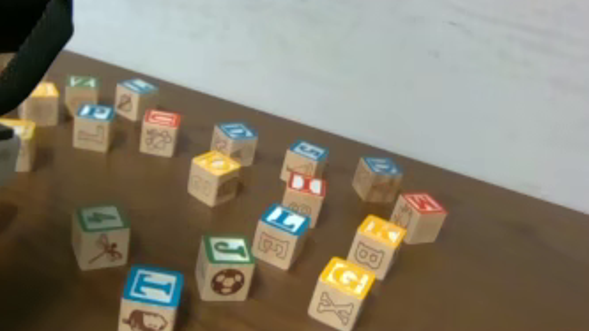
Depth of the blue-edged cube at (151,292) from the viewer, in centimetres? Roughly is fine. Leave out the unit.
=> 32
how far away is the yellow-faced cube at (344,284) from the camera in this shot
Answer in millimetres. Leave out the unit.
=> 358
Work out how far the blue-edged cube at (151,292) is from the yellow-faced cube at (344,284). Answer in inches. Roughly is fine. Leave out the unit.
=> 5
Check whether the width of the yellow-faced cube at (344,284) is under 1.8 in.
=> Yes.
